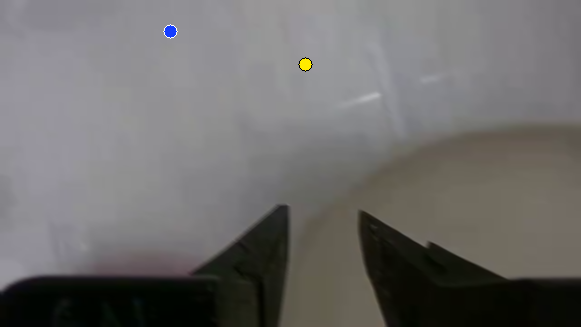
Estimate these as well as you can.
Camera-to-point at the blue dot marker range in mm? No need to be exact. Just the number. 154
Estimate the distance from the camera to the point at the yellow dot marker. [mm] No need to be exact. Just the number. 144
